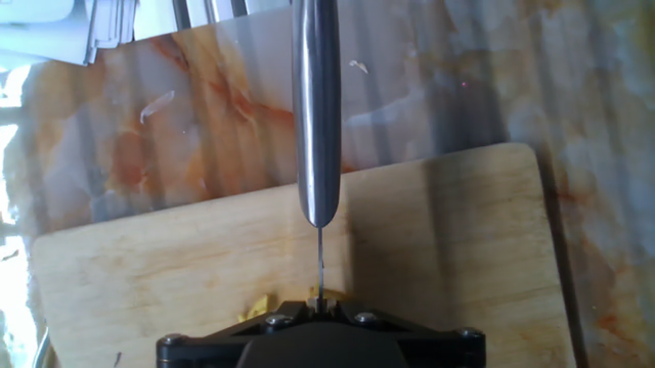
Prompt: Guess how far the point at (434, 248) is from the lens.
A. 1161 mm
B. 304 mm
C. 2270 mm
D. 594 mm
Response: B

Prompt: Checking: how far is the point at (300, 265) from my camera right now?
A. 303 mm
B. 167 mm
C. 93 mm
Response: A

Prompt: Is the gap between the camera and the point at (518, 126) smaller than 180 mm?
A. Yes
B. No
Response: B

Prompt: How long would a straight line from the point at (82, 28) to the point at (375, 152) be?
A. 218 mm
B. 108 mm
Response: A

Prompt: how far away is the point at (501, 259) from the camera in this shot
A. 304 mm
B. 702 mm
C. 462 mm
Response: A

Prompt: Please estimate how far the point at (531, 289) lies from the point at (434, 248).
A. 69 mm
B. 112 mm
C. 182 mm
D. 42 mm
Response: A

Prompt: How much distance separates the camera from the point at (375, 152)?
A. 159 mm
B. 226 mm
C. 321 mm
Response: C

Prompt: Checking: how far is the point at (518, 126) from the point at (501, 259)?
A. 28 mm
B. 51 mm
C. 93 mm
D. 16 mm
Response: C

